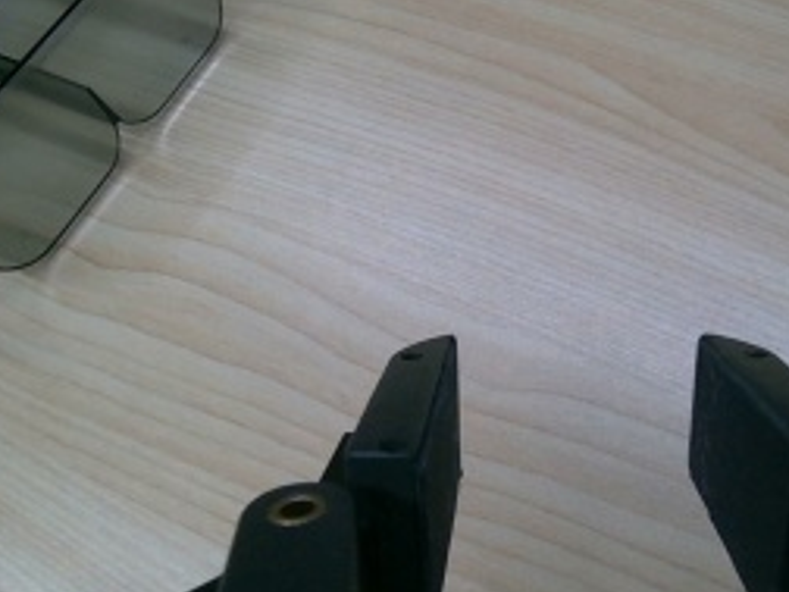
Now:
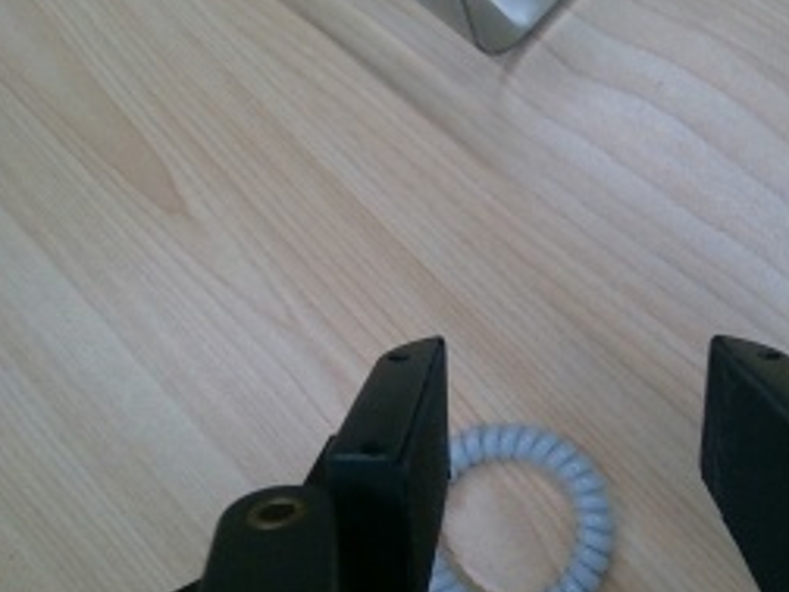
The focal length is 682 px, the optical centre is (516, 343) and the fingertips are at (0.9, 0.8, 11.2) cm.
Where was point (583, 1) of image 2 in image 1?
[105, 207]
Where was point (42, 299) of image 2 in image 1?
out of view
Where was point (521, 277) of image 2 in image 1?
[60, 460]
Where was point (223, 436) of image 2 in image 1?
out of view
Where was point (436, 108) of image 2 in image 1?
out of view
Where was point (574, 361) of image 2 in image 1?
[113, 525]
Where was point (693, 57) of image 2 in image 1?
[200, 229]
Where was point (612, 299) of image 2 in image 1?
[146, 455]
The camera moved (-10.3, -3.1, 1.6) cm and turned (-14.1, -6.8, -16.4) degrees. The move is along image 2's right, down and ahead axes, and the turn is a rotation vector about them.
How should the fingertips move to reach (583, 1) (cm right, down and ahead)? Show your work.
Match in image 1: (105, 207)
Lens distortion: small
Corrected for the turn = (105, 207) rotated by (14.1, 6.8, 16.4) degrees = (253, -72)
Shift in x = 253 - 583 = -330 px
Pixels from centre = 253 - 516 = -263 px
Depth = (focal length * move right - pixels from centre * move ahead) / shift = (682 * (-10.3) - (-263) * 1.6) / (-330) = (-7024.6 - (-420.8)) / (-330) = -6603.8 / (-330) = 20.0 cm
Right of the camera = (x - centre x) * depth / focal length = (583 - 516) * 20.0 / 682 = 2.0 cm
Down from the camera = (y - centre y) * depth / focal length = (1 - 343) * 20.0 / 682 = -10.0 cm
Offset = (right, down, depth) - fingertips = (2.0, -10.0, 20.0) - (0.9, 0.8, 11.2) = (1.1, -10.8, 8.8) cm
If I closed now, would that point be between the fingertips? no
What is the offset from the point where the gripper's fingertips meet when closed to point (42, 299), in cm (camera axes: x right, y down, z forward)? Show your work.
Match in image 1: out of view, so can't triangulate
Depth ~ 20.0 cm
Right of the camera ~ -14.1 cm
Down from the camera ~ -1.3 cm
Offset = (right, down, depth) - fingertips = (-14.1, -1.3, 20.0) - (0.9, 0.8, 11.2) = (-15.0, -2.1, 8.8) cm
If I closed now, would that point be between the fingertips? no
